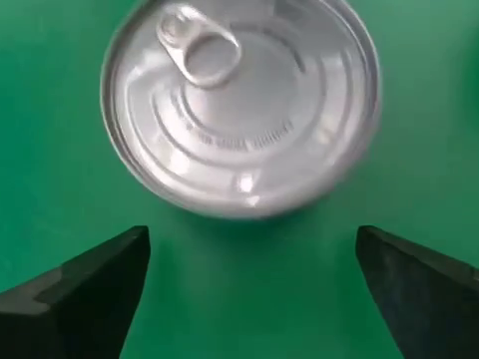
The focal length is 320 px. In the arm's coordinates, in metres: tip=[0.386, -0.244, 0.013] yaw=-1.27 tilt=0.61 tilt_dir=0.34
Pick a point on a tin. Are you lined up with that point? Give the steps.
Tin: at (240, 105)
Spot straight below the gripper: (253, 241)
Error right in the image ≈ -0.004 m
Error up in the image ≈ 0.034 m
Image right, in the arm's axes = (cos(yaw), sin(yaw)) = (cos(-1.27), sin(-1.27)) = (0.296, -0.955)
Image up, in the arm's axes = (-sin(yaw), cos(yaw)) = (0.955, 0.296)
Move = error right × image right + error up × image up = -0.004 × (0.296, -0.955) + 0.034 × (0.955, 0.296) = (0.031, 0.014) m
Goal = tip + move = (0.386, -0.244) + (0.031, 0.014) = (0.417, -0.230) m
Distance to move = √(0.031² + 0.014²) = 0.034 m
Lined up (within 0.02 m)? 0.034 ≥ 0.02, so no
